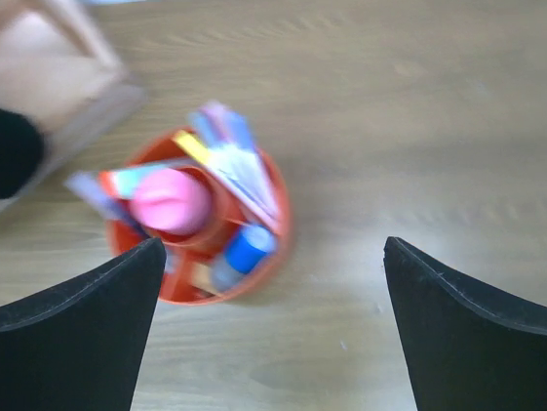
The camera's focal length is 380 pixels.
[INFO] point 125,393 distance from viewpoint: 11.6 cm
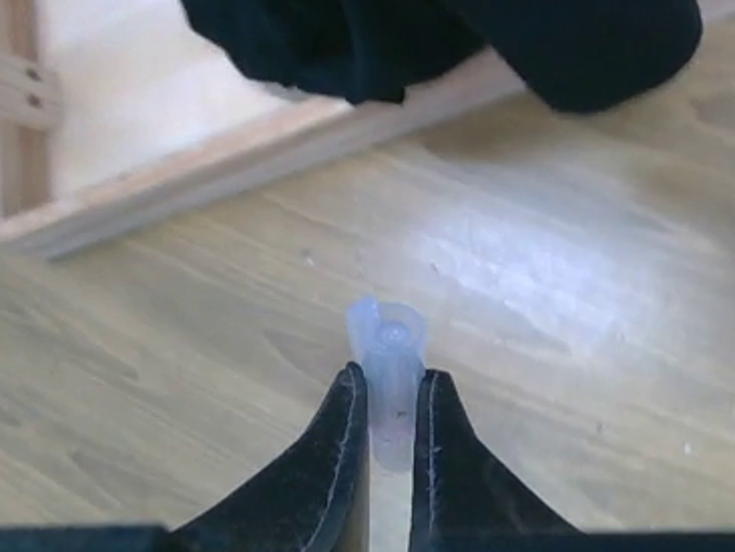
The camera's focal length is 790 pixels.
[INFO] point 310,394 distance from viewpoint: 49.8 cm
